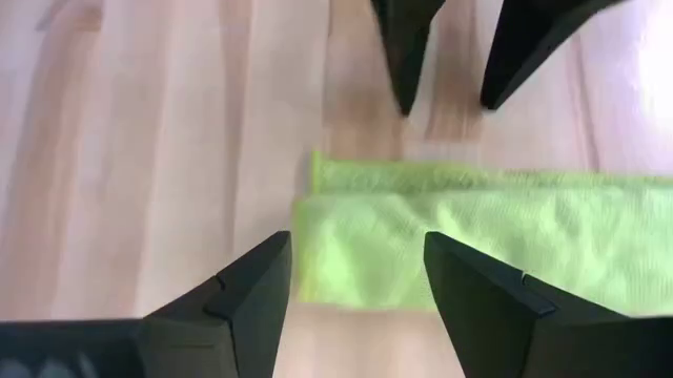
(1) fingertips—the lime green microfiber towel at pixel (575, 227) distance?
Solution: 12cm
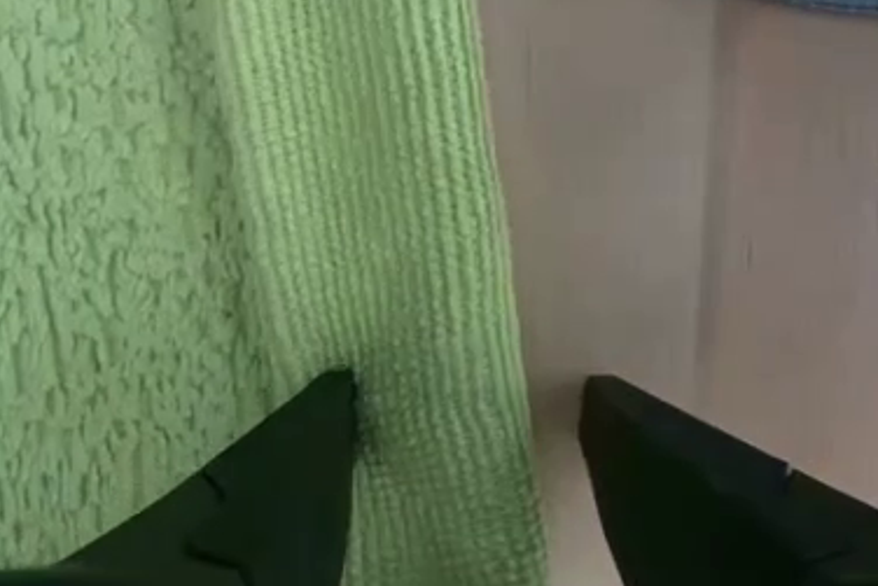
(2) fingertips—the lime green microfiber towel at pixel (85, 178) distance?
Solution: 7cm
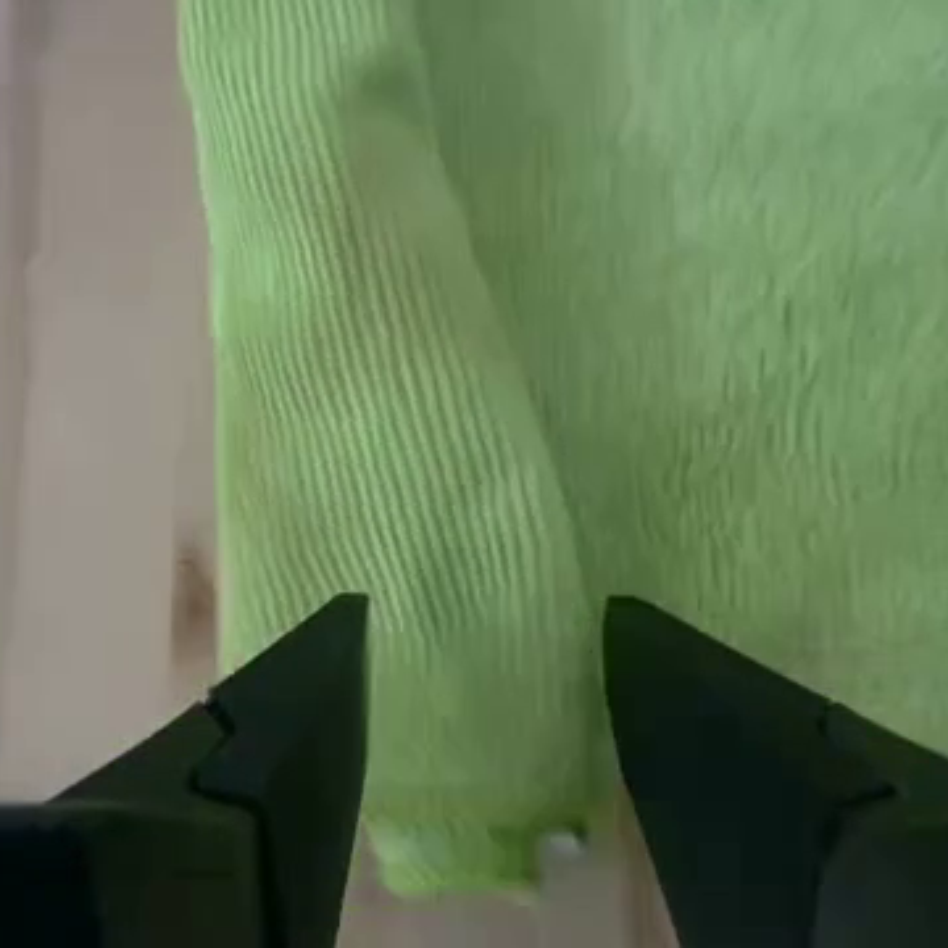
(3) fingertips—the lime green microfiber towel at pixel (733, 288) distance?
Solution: 7cm
